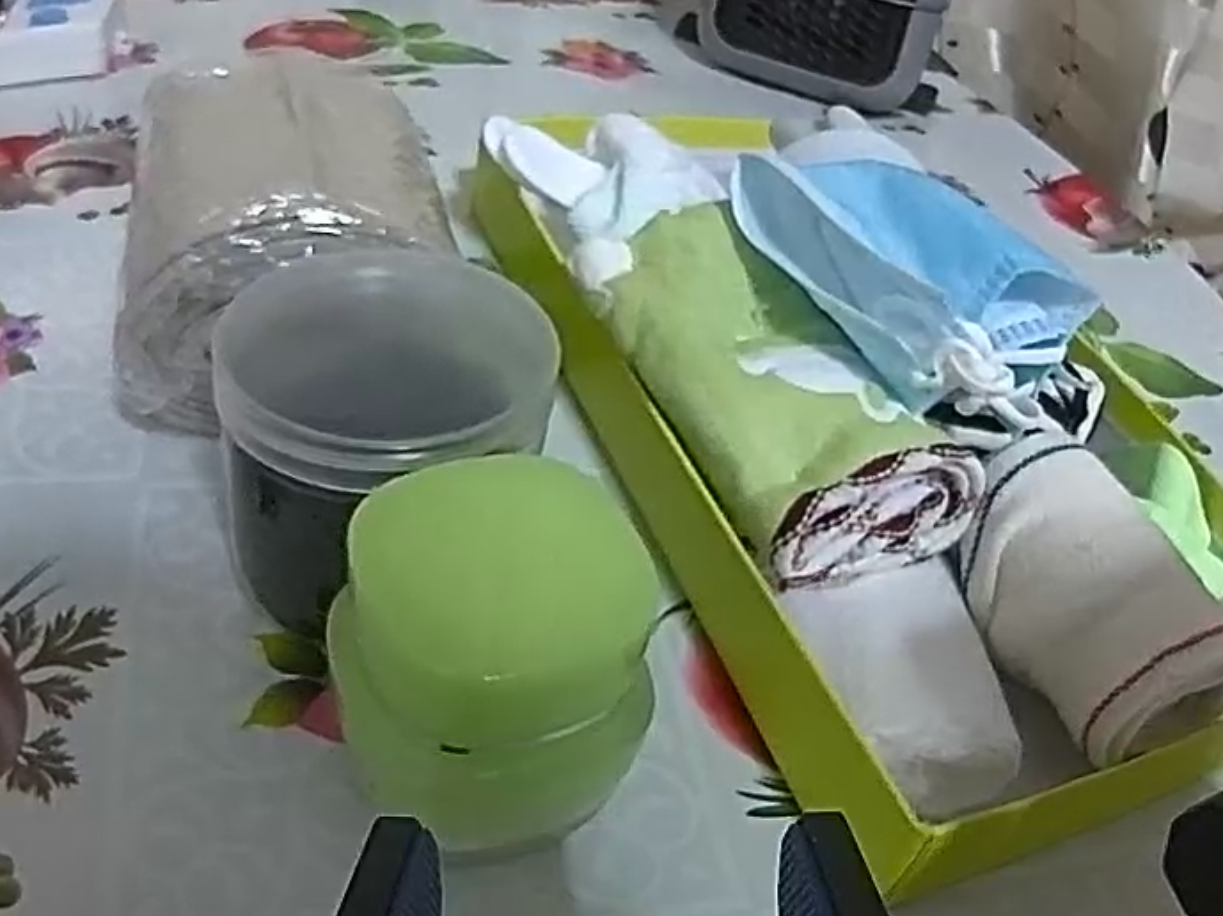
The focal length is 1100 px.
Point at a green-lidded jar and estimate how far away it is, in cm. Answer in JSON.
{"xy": [499, 602], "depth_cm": 16.8}
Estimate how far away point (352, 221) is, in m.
0.238
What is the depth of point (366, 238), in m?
0.239
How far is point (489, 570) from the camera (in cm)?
17.2
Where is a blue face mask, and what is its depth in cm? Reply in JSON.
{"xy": [934, 290], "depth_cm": 21.8}
